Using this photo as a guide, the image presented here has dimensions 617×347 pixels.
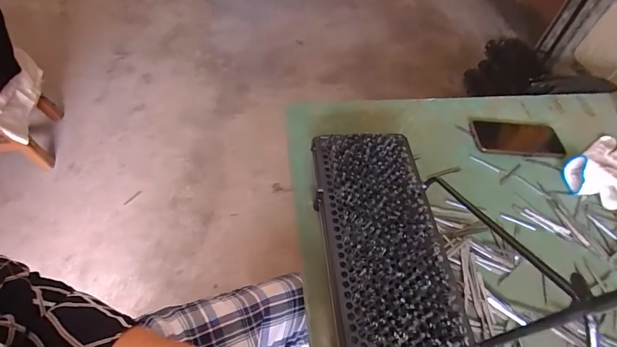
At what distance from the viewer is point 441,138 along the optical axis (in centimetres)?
66.4

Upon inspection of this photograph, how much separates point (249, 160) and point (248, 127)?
17.8cm

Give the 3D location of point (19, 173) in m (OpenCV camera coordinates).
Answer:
(-1.001, 0.001, 1.211)

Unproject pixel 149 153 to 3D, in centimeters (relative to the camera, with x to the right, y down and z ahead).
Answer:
(-66.7, -8.3, 146.4)

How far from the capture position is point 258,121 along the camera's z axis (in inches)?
59.65

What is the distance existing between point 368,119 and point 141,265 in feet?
2.94

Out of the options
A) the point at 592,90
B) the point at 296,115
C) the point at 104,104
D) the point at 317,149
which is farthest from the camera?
the point at 104,104

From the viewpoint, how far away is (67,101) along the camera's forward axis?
4.888 ft

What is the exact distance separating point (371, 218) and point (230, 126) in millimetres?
1164

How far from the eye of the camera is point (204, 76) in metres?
1.58

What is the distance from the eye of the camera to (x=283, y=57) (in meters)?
1.55

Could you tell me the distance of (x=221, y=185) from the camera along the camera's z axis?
1.32 metres

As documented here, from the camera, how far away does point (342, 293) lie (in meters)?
0.40

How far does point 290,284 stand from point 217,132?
1.04 metres

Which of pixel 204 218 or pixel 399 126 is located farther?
pixel 204 218

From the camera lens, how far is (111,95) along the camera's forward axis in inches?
57.24

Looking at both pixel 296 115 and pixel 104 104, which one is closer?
pixel 296 115

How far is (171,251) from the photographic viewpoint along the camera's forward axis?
1.11m

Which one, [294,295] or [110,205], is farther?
[110,205]

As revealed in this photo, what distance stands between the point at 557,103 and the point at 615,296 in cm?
64.2

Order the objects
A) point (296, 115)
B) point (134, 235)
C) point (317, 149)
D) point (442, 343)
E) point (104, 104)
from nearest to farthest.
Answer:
point (442, 343)
point (317, 149)
point (296, 115)
point (134, 235)
point (104, 104)

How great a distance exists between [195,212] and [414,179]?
860 millimetres

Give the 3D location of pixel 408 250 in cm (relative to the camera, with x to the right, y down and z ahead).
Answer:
(12.0, 9.2, 42.0)
